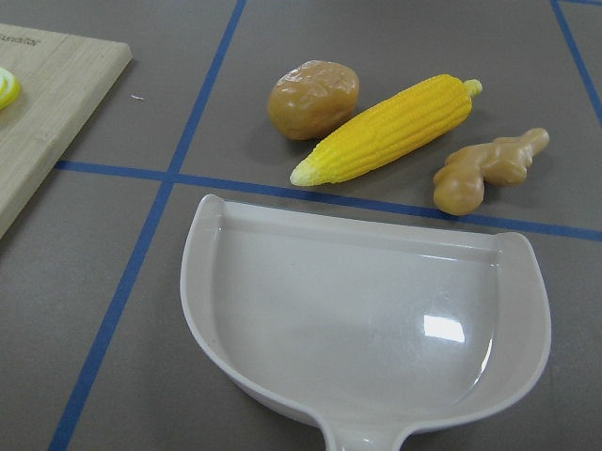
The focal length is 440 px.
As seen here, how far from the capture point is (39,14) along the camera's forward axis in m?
0.49

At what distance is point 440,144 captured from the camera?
40.0 centimetres

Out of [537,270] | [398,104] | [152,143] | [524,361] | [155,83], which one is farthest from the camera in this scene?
[155,83]

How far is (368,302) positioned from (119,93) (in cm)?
30.9

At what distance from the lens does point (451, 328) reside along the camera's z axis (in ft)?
0.96

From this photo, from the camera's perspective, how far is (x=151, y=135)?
389mm

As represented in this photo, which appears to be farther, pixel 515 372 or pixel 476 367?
pixel 476 367

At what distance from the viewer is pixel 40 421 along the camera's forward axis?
0.25 metres

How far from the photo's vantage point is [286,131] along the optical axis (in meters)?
0.37

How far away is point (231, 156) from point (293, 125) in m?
0.06

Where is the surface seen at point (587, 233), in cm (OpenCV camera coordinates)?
(22.8, 0.4, 34.8)

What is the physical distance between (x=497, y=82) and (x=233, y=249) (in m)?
0.34

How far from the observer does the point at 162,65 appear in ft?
1.48

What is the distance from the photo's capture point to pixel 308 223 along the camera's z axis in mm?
334

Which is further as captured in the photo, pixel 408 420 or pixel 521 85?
pixel 521 85

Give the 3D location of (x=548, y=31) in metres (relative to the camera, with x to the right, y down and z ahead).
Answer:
(0.298, -0.237, 0.524)

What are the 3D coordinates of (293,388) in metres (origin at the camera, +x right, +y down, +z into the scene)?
(-0.005, 0.098, 0.266)

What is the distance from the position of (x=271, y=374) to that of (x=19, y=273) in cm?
19.0

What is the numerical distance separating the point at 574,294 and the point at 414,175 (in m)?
0.15

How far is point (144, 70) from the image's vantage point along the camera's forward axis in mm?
442

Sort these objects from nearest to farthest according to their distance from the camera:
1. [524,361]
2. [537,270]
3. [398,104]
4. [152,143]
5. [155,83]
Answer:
1. [524,361]
2. [537,270]
3. [398,104]
4. [152,143]
5. [155,83]

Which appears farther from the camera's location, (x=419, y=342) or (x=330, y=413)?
(x=419, y=342)

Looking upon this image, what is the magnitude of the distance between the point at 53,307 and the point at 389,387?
0.737 feet
